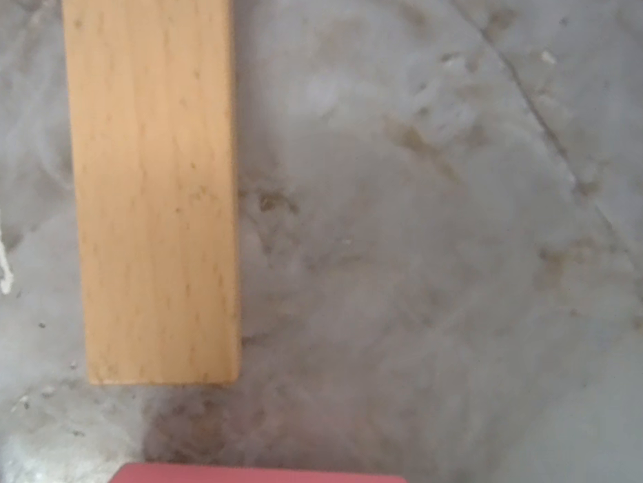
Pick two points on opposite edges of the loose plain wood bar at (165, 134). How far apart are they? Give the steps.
True size ≈ 3.0 cm
Opposite edges: (71, 137), (235, 132)
Apparent size = √((235 − 71)² + (137 − 132)²) = 164 px
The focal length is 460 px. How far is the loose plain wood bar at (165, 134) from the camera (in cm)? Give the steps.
Distance from the camera = focal length × true size / apparent size = 460 × 3.0 / 164 = 8.4 cm
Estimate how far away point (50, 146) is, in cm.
9.8
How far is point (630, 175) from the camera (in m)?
0.096
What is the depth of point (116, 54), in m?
0.082
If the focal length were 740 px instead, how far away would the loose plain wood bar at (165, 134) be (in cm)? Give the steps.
Distance from the camera = focal length × true size / apparent size = 740 × 3.0 / 164 = 13.5 cm
